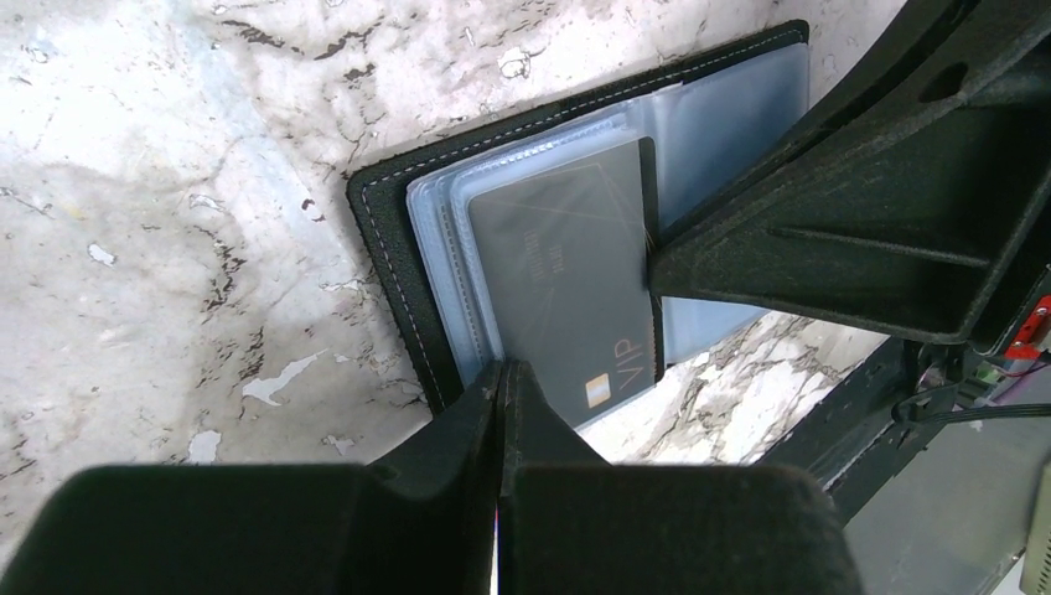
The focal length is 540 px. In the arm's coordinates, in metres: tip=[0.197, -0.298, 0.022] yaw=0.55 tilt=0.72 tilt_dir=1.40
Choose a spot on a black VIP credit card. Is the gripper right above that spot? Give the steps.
Black VIP credit card: pixel (563, 226)
Where the gripper would land: (485, 354)
Gap right in the image: about 0.019 m
Gap up in the image: about 0.038 m
Image right, in the arm's axes = (cos(yaw), sin(yaw)) = (cos(0.55), sin(0.55)) = (0.853, 0.523)
Image up, in the arm's axes = (-sin(yaw), cos(yaw)) = (-0.523, 0.853)
Move = gap right * image right + gap up * image up = 0.019 * (0.853, 0.523) + 0.038 * (-0.523, 0.853) = (-0.004, 0.042) m
Goal = tip + move = (0.197, -0.298) + (-0.004, 0.042) = (0.193, -0.256) m
Distance to move = sqrt((-0.004)^2 + 0.042^2) = 0.042 m
Lined up (within 0.02 m)? 0.042 >= 0.02, so no
